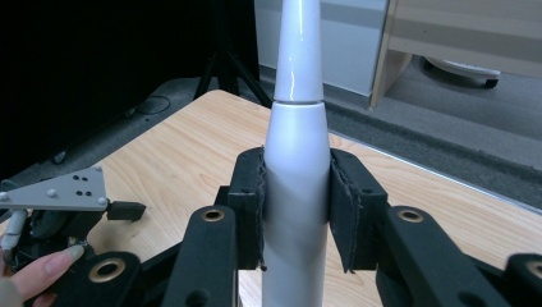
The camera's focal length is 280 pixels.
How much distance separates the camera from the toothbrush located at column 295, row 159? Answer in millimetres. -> Depth: 87 mm.
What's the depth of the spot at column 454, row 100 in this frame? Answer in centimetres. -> About 141 cm from the camera.
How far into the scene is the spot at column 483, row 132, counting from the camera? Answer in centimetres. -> Somewhere near 123 cm.
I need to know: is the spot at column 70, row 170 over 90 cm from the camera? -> yes
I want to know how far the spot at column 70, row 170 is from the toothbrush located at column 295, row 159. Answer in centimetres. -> Roughly 152 cm.
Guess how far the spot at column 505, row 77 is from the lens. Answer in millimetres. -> Roughly 1516 mm from the viewpoint.
